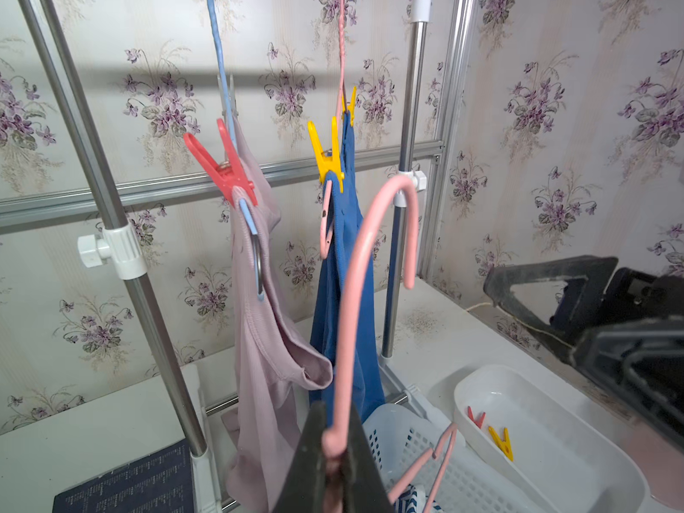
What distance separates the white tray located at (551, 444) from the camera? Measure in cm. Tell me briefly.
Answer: In camera coordinates, the white tray located at (551, 444) has a depth of 51.5 cm.
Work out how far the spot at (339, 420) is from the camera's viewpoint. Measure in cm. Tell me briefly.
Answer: The spot at (339, 420) is at a depth of 7.7 cm.
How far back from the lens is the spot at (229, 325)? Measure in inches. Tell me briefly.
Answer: The camera sees the spot at (229, 325) at a depth of 27.9 in.
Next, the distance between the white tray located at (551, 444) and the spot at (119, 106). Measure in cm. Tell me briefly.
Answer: Straight-line distance, the white tray located at (551, 444) to the spot at (119, 106): 90.5 cm.
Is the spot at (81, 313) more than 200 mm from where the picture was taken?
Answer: Yes.
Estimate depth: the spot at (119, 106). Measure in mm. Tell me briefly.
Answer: The spot at (119, 106) lies at roughly 454 mm from the camera.
